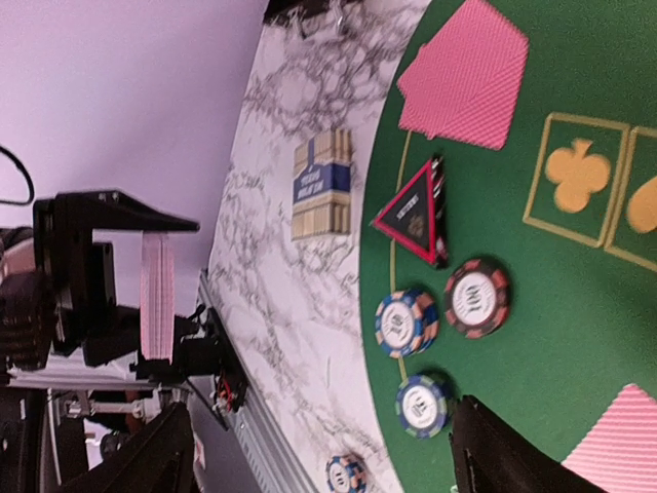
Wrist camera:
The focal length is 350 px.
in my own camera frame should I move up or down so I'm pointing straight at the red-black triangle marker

up

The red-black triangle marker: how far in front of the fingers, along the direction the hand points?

13.3 cm

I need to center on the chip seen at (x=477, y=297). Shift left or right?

right

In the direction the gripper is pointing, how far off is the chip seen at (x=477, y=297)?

7.7 cm

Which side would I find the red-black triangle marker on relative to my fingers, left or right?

right

